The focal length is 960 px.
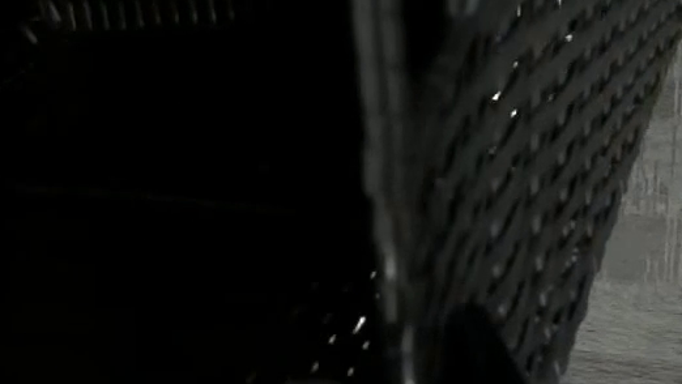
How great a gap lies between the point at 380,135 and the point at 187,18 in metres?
0.324

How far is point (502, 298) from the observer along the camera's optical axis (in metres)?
0.190

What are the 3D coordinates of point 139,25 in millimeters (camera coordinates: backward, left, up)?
(-451, 95, 78)

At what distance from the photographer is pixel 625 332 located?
5.466 feet

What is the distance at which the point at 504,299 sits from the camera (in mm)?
192

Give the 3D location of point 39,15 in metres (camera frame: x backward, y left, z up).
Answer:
(-0.462, 0.146, 0.085)

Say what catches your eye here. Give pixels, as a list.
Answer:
- basket (555,51)

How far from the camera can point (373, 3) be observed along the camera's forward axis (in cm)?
12.6

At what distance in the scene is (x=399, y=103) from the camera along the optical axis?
0.132 metres

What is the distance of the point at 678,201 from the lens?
1507mm

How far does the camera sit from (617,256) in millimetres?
1596

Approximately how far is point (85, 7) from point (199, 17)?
6.0cm

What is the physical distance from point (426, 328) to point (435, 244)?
1.3cm

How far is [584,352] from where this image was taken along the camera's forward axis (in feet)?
5.656
